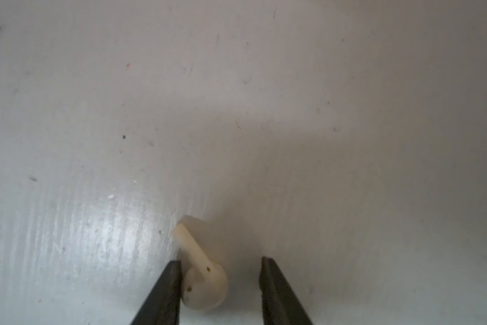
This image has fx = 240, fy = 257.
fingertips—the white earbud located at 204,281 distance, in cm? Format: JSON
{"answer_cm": 0.6}
